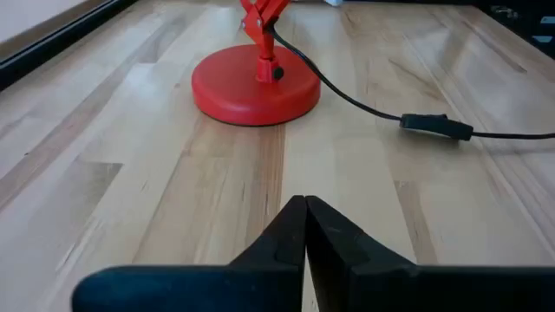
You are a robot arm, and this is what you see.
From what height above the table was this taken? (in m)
0.179

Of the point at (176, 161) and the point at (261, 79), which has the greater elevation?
point at (261, 79)

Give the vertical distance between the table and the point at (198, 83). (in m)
0.024

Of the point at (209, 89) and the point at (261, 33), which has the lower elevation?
point at (209, 89)

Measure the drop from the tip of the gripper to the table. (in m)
0.088

